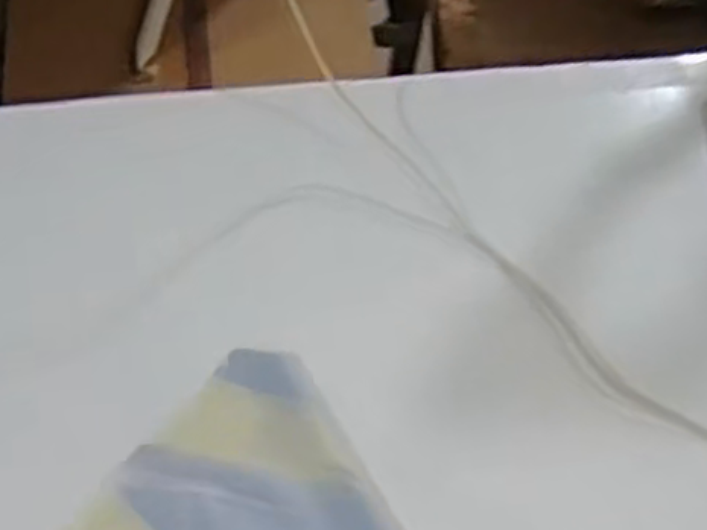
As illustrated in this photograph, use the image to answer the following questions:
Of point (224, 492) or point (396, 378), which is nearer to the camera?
point (224, 492)

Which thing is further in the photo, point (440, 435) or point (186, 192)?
point (186, 192)

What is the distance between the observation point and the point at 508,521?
2.194 feet

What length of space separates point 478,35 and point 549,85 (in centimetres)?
32.6

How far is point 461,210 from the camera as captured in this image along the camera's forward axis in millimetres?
764

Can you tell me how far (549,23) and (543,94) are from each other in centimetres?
28.6

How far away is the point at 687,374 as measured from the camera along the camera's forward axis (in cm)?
71.9

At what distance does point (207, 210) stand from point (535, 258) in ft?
0.745

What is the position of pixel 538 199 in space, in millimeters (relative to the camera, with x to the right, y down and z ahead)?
(127, -46, 779)

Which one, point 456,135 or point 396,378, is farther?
point 456,135

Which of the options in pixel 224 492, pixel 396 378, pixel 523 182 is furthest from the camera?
pixel 523 182

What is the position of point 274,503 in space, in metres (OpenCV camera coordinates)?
(-0.047, 0.140, 0.634)

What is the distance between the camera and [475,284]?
726 millimetres

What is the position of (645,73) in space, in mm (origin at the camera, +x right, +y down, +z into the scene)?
(210, -141, 831)

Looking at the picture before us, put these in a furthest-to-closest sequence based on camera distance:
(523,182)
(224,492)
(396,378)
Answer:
(523,182) > (396,378) > (224,492)

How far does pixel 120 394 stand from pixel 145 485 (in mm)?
77

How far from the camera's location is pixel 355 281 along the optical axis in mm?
735

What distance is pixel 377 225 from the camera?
29.69 inches

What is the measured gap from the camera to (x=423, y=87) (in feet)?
2.627

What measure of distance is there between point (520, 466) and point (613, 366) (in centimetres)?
9.3

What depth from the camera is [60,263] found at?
0.726 metres

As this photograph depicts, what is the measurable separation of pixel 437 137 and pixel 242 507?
310 mm

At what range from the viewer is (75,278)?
2.365 feet
